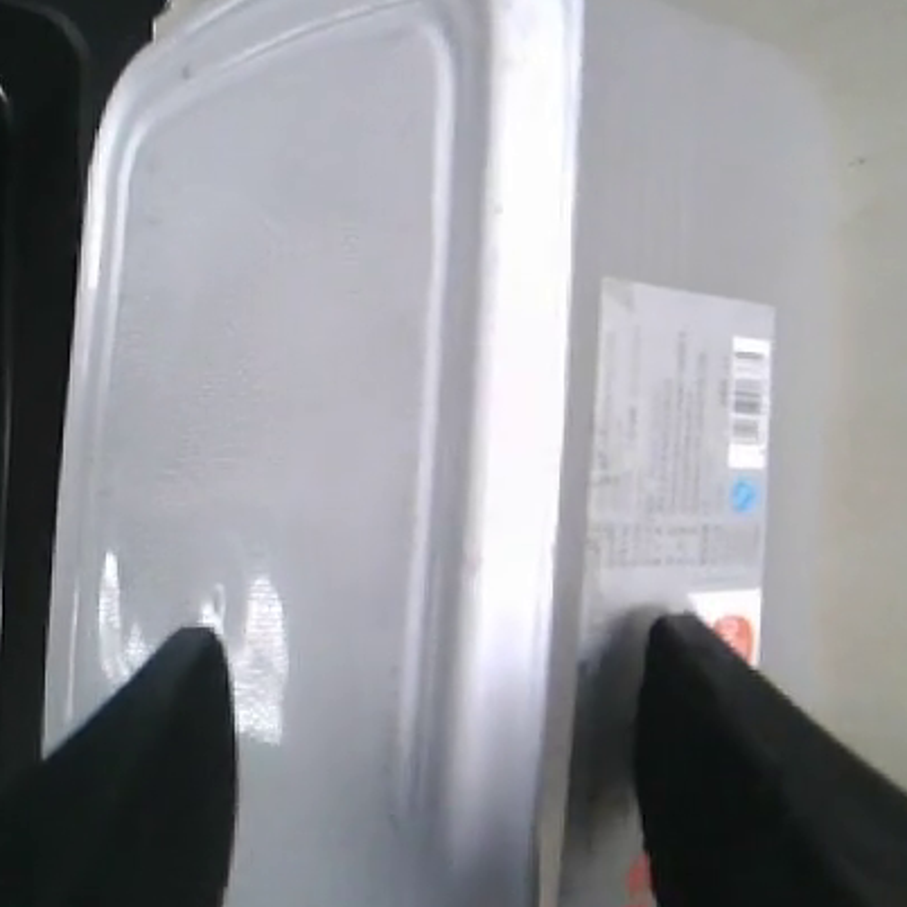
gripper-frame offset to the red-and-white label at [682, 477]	Right: 1.2 inches; up: 0.8 inches; forward: 0.8 inches.
